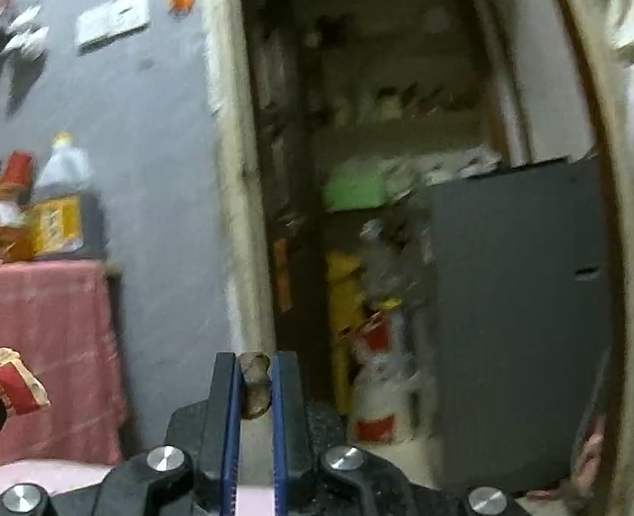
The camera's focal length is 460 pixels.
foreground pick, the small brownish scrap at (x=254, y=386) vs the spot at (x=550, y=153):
small brownish scrap at (x=254, y=386)
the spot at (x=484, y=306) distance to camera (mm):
1055
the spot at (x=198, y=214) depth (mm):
779
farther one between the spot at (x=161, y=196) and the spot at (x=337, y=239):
spot at (x=337, y=239)
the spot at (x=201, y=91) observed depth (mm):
775
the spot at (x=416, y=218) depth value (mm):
1283
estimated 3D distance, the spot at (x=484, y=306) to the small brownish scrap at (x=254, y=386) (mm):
1031
